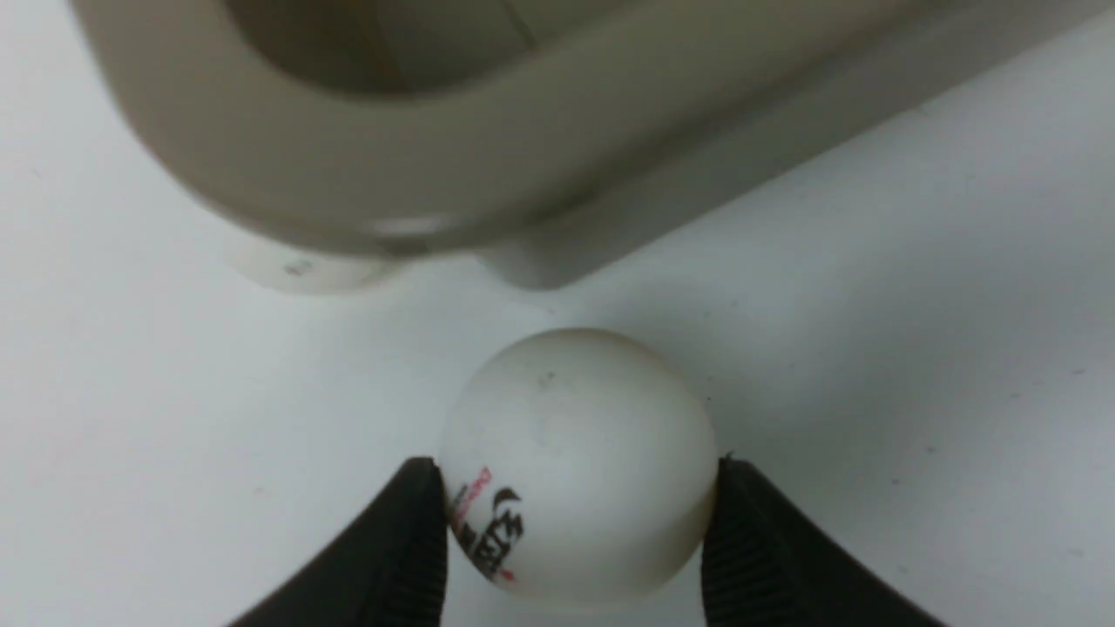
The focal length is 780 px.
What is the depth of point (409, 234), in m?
0.069
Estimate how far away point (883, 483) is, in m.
0.149
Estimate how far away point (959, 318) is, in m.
0.159
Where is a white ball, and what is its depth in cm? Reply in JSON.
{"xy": [578, 460], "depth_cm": 9.5}
